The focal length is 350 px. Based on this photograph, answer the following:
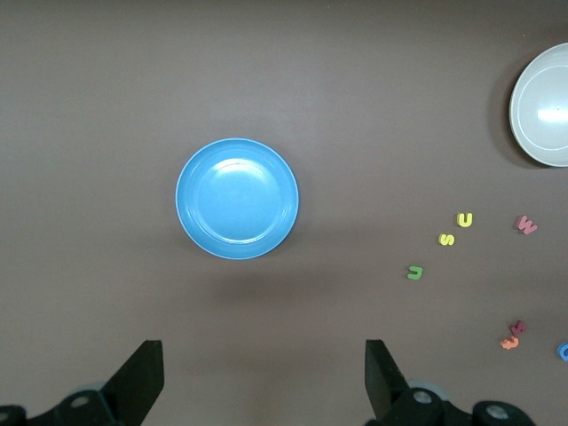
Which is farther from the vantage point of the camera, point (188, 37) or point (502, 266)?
point (502, 266)

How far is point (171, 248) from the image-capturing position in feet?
1.932

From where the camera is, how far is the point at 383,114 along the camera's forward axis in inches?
22.55

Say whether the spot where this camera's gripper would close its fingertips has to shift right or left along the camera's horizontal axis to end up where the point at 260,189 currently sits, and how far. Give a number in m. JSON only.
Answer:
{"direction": "left", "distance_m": 0.033}

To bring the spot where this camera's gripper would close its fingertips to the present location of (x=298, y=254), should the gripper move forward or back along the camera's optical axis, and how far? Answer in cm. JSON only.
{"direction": "forward", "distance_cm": 43.6}

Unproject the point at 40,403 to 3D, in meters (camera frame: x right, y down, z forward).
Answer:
(-0.447, 0.338, 0.620)

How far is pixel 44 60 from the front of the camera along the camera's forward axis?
1.760 feet

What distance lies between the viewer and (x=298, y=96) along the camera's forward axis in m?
0.562

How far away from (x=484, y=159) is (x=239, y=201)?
1.405ft

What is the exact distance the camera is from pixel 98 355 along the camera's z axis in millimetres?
611

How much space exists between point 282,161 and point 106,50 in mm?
329

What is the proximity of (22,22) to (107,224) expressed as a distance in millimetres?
332

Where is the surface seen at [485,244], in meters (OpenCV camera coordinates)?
(0.357, 0.050, 0.614)

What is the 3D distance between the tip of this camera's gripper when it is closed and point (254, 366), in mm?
512

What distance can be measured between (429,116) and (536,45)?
0.211 meters

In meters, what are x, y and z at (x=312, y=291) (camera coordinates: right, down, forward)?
(0.046, 0.133, 0.612)

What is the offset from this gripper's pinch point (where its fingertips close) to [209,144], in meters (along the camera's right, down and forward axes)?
(-0.111, -0.177, 0.377)

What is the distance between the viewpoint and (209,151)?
55.2cm

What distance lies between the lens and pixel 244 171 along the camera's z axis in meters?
0.569

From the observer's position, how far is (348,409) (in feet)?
2.132

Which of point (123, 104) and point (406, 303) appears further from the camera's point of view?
point (406, 303)

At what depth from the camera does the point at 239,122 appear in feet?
1.849

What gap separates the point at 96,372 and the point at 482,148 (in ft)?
2.593

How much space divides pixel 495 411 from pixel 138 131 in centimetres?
58.4

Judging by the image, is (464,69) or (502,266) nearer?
(464,69)
